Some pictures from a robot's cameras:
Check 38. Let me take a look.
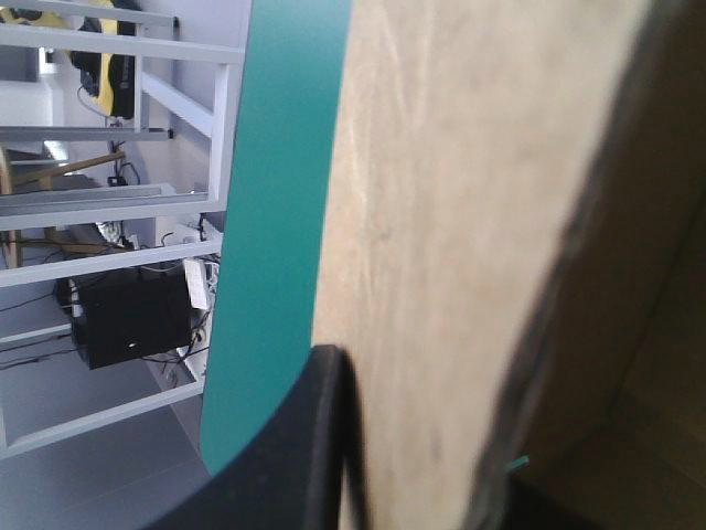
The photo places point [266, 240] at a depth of 0.54 m.
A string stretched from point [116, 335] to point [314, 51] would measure 2.43 m.
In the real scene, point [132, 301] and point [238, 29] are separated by 1.39 m, point to point.
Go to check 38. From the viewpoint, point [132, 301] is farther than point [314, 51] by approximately 2.14 m.
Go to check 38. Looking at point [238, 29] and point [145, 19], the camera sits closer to point [238, 29].
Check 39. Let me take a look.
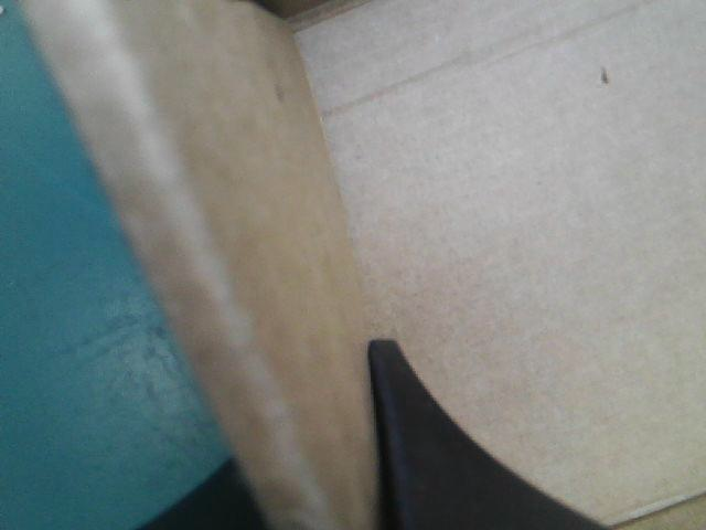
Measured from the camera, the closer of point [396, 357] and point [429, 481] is point [429, 481].
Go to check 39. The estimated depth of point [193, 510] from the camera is 0.06 m.
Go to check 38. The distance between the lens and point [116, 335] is 2.54 m.
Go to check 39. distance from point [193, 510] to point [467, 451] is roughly 0.04 m
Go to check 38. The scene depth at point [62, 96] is 4.83 m.
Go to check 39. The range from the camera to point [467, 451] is 0.07 m.
